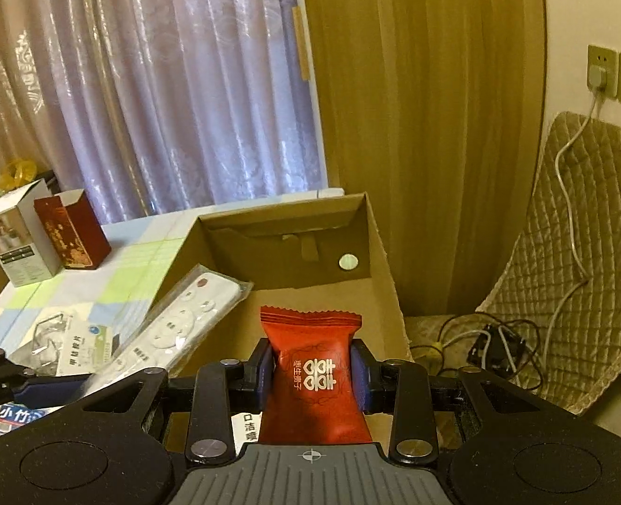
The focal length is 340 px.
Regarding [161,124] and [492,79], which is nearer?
[492,79]

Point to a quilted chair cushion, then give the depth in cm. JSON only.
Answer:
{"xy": [593, 258], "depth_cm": 44.2}

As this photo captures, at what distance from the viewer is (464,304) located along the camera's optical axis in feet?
3.037

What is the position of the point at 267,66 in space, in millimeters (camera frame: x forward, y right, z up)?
(1278, -176, 758)

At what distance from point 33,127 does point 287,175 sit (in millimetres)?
1379

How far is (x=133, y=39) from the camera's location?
115.2 cm

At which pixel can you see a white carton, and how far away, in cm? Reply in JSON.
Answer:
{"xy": [15, 239], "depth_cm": 51.7}

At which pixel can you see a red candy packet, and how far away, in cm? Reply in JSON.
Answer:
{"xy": [312, 361], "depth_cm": 12.7}

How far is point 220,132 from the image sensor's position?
1459 mm

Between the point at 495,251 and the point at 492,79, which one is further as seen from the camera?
the point at 495,251

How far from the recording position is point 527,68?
55.1cm

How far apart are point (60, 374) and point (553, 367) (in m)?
0.800

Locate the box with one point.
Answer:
(378,267)

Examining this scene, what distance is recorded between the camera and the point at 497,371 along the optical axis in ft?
2.066

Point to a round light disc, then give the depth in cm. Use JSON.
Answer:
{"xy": [348, 262], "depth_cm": 45.2}

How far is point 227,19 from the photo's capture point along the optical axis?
1159mm

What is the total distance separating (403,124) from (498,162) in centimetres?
24.3

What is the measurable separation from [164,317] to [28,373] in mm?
91

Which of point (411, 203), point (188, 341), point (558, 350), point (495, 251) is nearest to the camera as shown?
point (188, 341)

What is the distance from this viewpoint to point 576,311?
47.8 cm

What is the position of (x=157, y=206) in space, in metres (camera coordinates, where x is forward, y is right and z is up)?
(1.596, -0.752, 0.231)

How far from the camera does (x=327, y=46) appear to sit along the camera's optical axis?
54.8 cm

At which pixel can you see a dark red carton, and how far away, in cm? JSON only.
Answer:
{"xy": [73, 234], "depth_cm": 53.9}
